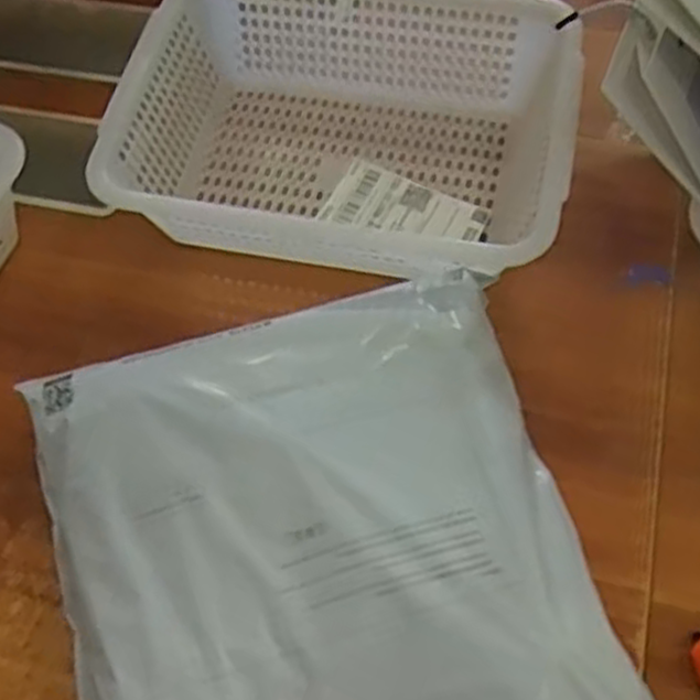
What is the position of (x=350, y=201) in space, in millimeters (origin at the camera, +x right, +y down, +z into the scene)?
(0, -127, 720)

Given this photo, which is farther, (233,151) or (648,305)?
(233,151)

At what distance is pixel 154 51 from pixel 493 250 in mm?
321

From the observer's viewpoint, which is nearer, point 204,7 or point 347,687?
point 347,687

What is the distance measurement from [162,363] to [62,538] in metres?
0.132

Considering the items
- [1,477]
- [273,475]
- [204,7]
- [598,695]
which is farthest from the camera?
[204,7]

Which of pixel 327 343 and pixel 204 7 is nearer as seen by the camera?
pixel 327 343

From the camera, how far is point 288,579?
0.507m

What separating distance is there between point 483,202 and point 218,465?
12.97 inches

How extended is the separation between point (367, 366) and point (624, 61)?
252mm

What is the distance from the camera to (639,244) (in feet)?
2.262

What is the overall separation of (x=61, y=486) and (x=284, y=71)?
0.433m

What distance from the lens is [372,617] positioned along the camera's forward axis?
1.615ft

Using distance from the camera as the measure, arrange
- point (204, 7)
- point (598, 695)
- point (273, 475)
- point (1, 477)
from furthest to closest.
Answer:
point (204, 7) → point (1, 477) → point (273, 475) → point (598, 695)

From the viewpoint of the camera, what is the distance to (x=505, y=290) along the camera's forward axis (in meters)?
0.664

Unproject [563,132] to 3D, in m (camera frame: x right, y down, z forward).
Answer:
(0.157, -0.160, 0.623)

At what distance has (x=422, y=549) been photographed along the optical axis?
1.643 feet

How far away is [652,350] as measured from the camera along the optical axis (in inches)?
25.44

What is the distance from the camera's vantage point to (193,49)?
731 millimetres

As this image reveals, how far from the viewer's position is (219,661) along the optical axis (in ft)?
1.624

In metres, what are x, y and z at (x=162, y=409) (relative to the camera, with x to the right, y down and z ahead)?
(-0.124, 0.039, 0.562)

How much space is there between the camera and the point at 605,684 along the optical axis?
0.479 meters

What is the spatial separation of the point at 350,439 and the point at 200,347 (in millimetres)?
132
